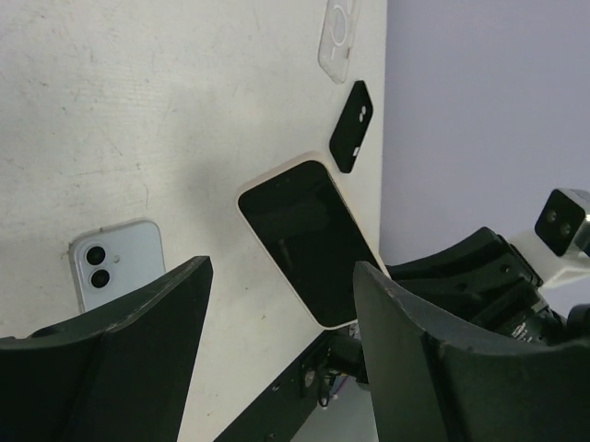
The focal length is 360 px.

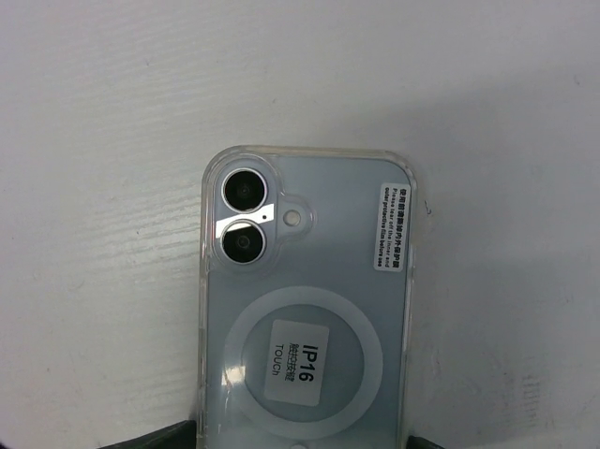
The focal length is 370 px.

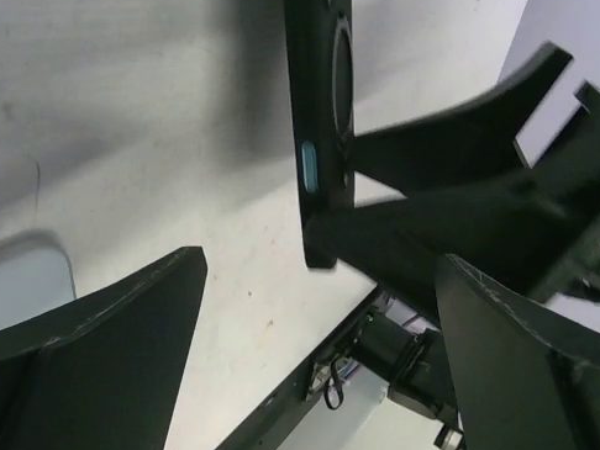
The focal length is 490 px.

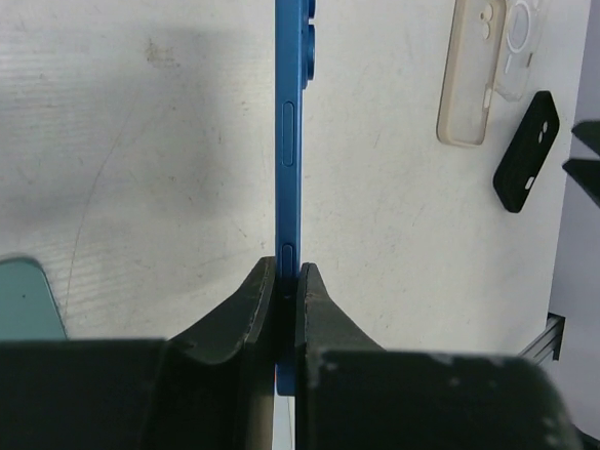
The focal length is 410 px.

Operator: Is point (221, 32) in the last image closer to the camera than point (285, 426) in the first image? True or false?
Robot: True.
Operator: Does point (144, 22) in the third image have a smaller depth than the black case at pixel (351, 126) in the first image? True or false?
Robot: True.
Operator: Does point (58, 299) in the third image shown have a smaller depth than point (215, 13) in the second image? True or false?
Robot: False.
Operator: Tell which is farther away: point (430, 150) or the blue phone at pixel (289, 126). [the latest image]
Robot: point (430, 150)
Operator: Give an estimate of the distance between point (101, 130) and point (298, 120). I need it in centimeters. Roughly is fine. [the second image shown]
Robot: 6
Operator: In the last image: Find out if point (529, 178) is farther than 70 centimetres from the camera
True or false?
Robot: False.
